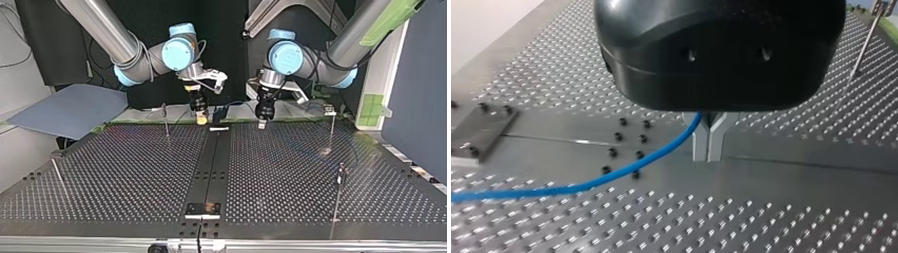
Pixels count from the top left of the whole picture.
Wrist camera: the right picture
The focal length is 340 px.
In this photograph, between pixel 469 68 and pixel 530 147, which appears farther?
pixel 469 68

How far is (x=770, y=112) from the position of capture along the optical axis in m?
0.477

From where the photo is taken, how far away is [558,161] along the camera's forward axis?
364 millimetres

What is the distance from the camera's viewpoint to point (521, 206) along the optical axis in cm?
31.2

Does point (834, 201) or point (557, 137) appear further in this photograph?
point (557, 137)

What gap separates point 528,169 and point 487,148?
56mm

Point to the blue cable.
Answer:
[610, 178]

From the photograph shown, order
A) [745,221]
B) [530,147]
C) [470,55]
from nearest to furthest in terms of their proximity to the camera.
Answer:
1. [745,221]
2. [530,147]
3. [470,55]

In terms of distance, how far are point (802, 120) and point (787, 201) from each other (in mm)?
164

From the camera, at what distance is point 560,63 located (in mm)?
543

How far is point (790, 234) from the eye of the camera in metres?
0.310

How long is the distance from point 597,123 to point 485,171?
0.133 metres

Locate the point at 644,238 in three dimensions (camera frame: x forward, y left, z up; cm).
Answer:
(29.5, 2.7, -9.8)

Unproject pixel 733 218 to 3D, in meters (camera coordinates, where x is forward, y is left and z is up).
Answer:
(0.320, -0.057, -0.087)

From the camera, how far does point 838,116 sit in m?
0.484

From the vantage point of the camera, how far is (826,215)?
1.087 ft

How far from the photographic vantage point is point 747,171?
0.375 m
